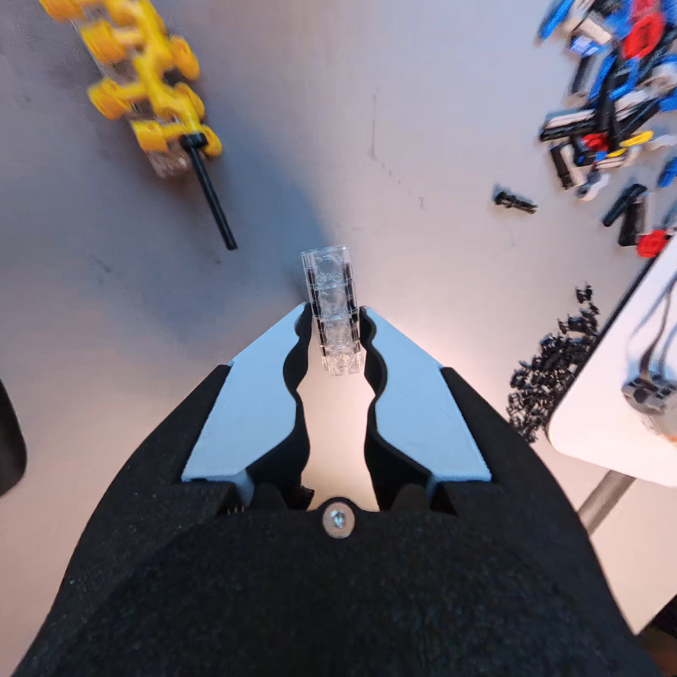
Input: Could you estimate how far pixel (515, 367) is from the camera? Give it in millimetres. Answer in JSON.
Output: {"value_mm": 198}
Input: Could you estimate how far pixel (676, 608) is from the camera? Give it in millimetres. Answer in JSON.
Output: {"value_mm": 1421}
Input: Could you estimate how far pixel (573, 299) is from the camera? Give it in millimetres. Answer in JSON.
Output: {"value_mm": 186}
Input: Could you estimate how far pixel (636, 256) is from the camera? Give it in millimetres. Answer in JSON.
Output: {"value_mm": 180}
Input: Could you estimate how far pixel (298, 506) is from the camera? Give it in millimetres. Answer in JSON.
Output: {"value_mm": 218}
